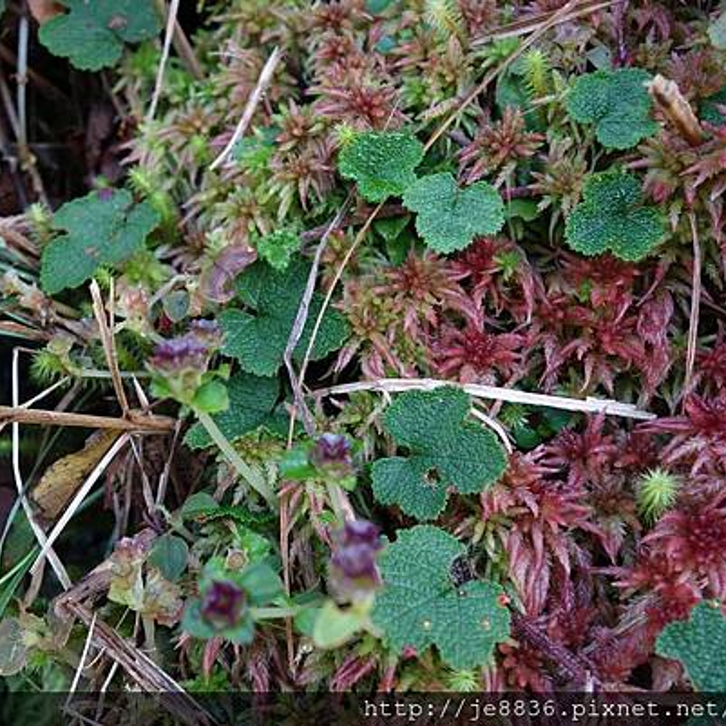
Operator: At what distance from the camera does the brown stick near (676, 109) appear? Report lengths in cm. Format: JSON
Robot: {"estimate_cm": 31.3}
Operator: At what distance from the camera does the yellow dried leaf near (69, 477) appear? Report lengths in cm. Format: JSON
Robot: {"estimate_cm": 34.5}
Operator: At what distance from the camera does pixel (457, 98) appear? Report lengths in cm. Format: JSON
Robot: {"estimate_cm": 35.5}
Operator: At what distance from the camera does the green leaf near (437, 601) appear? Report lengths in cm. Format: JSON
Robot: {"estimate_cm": 30.2}
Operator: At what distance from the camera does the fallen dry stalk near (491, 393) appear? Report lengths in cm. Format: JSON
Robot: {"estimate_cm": 33.1}
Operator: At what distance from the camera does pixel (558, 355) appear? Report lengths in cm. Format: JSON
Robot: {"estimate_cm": 33.4}
